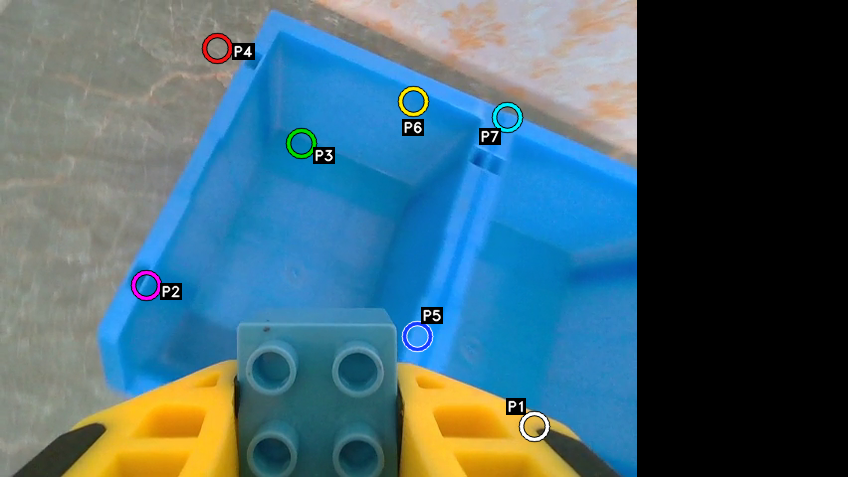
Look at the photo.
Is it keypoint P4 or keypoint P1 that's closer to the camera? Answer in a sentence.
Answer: Comparing how far keypoint P4 and keypoint P1 are from the camera, the nearer is keypoint P1.
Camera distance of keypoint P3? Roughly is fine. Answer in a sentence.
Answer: Seen from the camera, keypoint P3 lies at a depth of 0.33 m.
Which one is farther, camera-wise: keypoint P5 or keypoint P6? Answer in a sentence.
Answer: Ranking keypoint P5 and keypoint P6 by depth, the farther comes out as keypoint P6.
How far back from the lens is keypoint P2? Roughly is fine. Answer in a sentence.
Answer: Along the camera's viewing axis, keypoint P2 is 0.19 m out.
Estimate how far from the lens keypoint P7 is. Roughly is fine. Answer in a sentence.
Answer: The picture puts keypoint P7 at a depth of 0.23 m.
